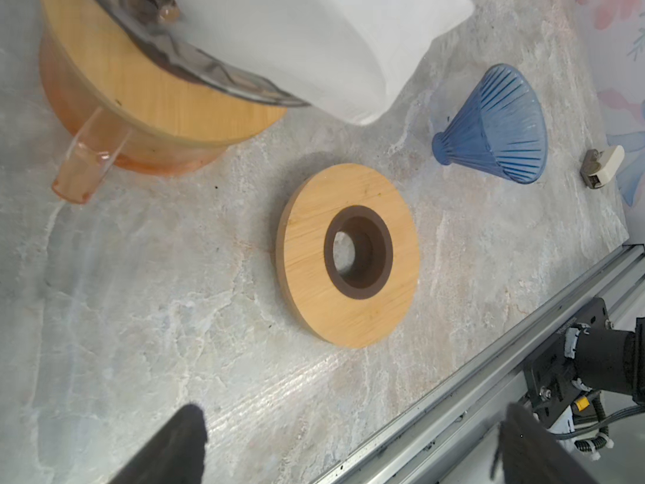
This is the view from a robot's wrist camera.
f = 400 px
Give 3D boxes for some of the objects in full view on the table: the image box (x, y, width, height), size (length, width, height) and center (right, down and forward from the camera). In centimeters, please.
round wooden ring: [275, 164, 145, 184]; [11.3, 11.2, 2.7]; [1.7, 0.6, 28.7] cm

